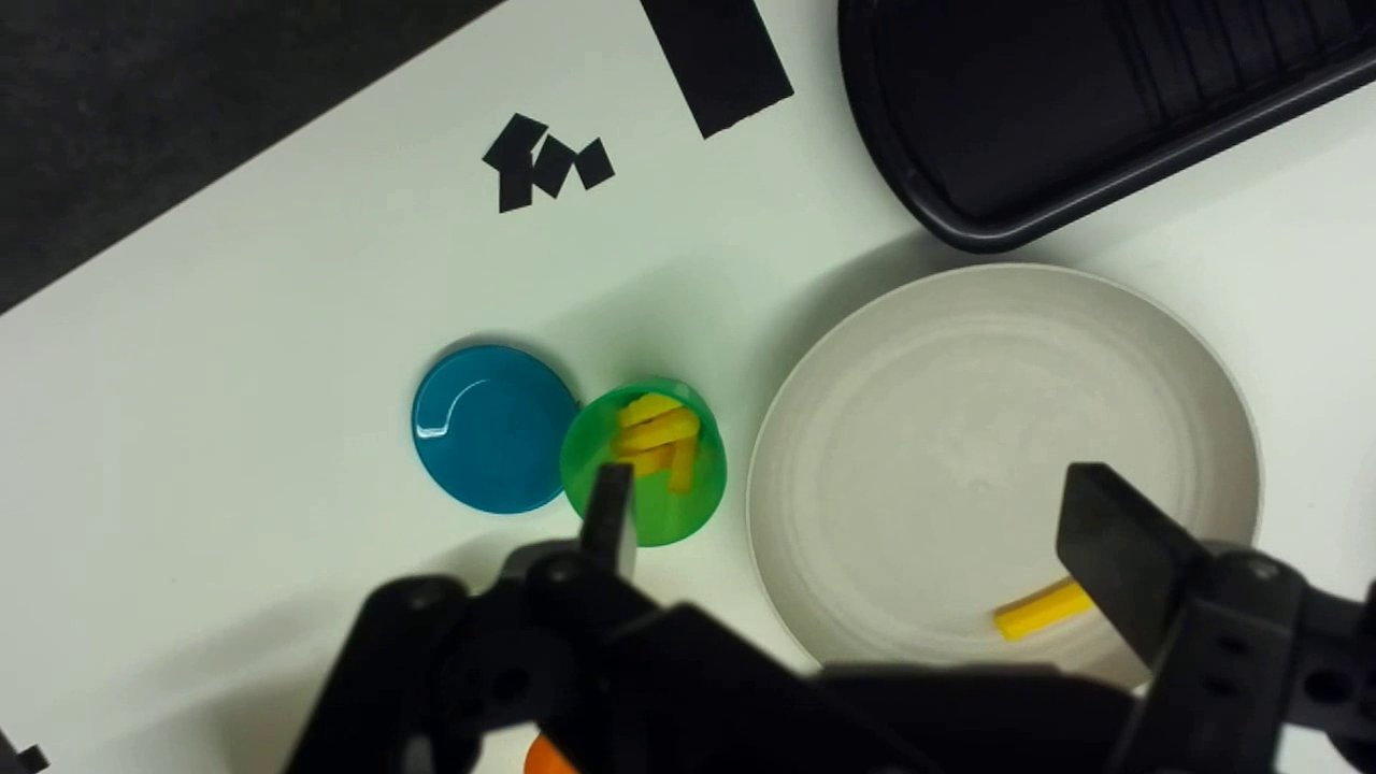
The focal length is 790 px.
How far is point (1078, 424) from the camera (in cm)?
40.6
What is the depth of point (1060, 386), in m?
0.402
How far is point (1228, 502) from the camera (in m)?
0.393
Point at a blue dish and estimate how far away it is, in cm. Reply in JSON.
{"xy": [495, 431], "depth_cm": 44.5}
